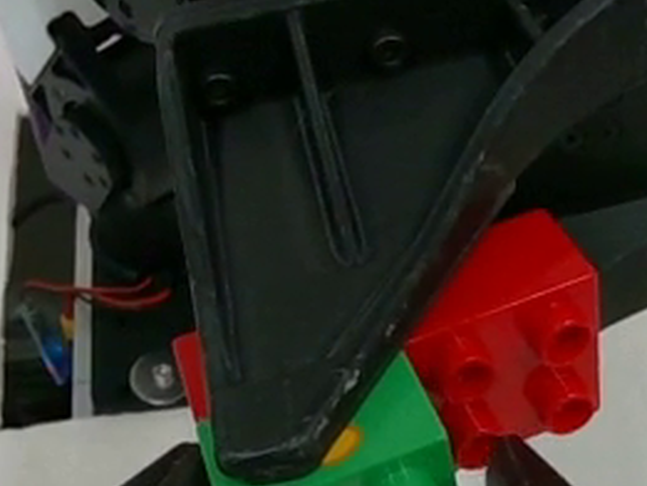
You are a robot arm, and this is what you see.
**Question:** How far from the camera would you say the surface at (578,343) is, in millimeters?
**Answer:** The camera is 150 millimeters from the surface at (578,343).

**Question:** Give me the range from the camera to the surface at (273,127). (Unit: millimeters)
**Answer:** Its depth is about 169 millimeters.

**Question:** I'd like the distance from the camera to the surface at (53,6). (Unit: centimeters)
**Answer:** That's 38.6 centimeters.

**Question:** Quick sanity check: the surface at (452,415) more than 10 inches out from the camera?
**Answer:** No

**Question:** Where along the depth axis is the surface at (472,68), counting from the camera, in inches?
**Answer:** Approximately 6.8 inches.

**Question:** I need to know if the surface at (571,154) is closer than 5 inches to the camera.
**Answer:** No

